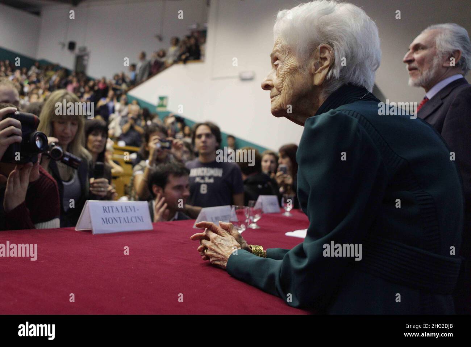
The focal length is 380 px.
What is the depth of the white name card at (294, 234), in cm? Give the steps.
Edge pixels: (285, 235), (306, 232)
True size: about 10.5 cm
Apparent size = sqrt((306 - 285)^2 + (235 - 232)^2) = 21 px
Depth = focal length * true size / apparent size = 380 * 10.5 / 21 = 190.0 cm
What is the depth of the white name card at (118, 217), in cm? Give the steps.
Edge pixels: (75, 225), (152, 225)
True size: about 31.7 cm
Apparent size = 152 - 75 = 77 px
Depth = focal length * true size / apparent size = 380 * 31.7 / 77 = 156.4 cm
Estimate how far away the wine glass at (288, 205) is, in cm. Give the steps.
Edge pixels: (288, 194), (287, 216)
True size: about 16.4 cm
Apparent size = sqrt((288 - 287)^2 + (216 - 194)^2) = 22 px
Depth = focal length * true size / apparent size = 380 * 16.4 / 22 = 283.3 cm
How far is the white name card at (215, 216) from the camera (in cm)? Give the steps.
Edge pixels: (196, 218), (231, 213)
True size: about 16.7 cm
Apparent size = sqrt((231 - 196)^2 + (218 - 213)^2) = 35 px
Depth = focal length * true size / apparent size = 380 * 16.7 / 35 = 181.3 cm
